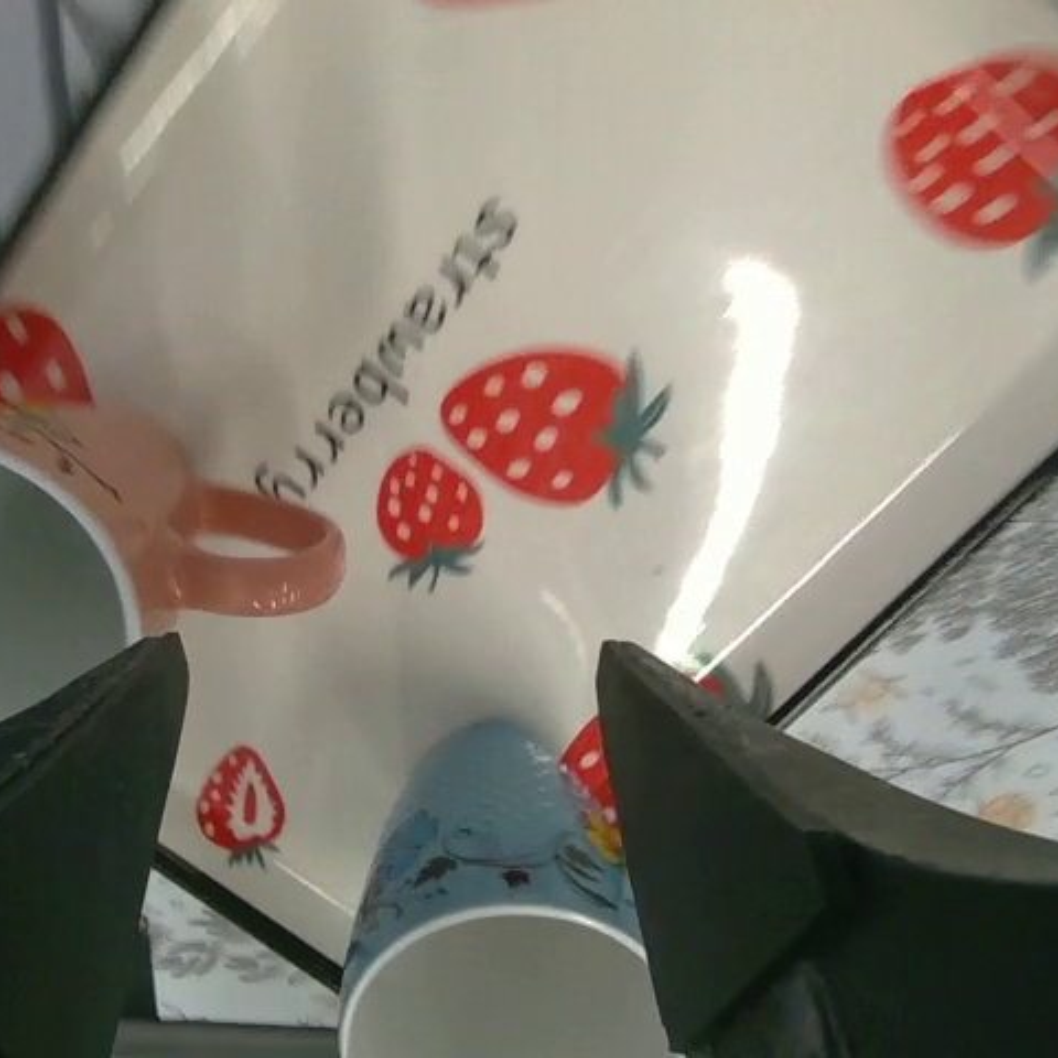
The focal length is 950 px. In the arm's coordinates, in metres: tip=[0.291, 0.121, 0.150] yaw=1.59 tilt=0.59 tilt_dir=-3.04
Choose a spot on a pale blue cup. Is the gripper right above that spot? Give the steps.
Pale blue cup: pixel (497, 970)
Where the gripper would land: (419, 469)
Offset right in the image ≈ 0.026 m
Offset up in the image ≈ -0.146 m
Image right, in the arm's axes = (cos(yaw), sin(yaw)) = (cos(1.59), sin(1.59)) = (-0.019, 1.000)
Image up, in the arm's axes = (-sin(yaw), cos(yaw)) = (-1.000, -0.019)
Move = offset right * image right + offset up * image up = 0.026 * (-0.019, 1.000) + (-0.146) * (-1.000, -0.019) = (0.146, 0.029) m
Goal = tip + move = (0.291, 0.121) + (0.146, 0.029) = (0.437, 0.150) m
Distance to move = sqrt(0.146^2 + 0.029^2) = 0.149 m
Lined up (within 0.02 m)? 0.149 >= 0.02, so no
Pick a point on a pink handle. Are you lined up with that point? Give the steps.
Pink handle: pixel (289, 530)
Where the gripper would land: (419, 469)
Offset right in the image ≈ -0.039 m
Offset up in the image ≈ -0.019 m
Image right, in the arm's axes = (cos(yaw), sin(yaw)) = (cos(1.59), sin(1.59)) = (-0.019, 1.000)
Image up, in the arm's axes = (-sin(yaw), cos(yaw)) = (-1.000, -0.019)
Move = offset right * image right + offset up * image up = -0.039 * (-0.019, 1.000) + (-0.019) * (-1.000, -0.019) = (0.020, -0.039) m
Goal = tip + move = (0.291, 0.121) + (0.020, -0.039) = (0.311, 0.082) m
Distance to move = sqrt(0.020^2 + (-0.039)^2) = 0.044 m
Lined up (within 0.02 m)? 0.044 >= 0.02, so no
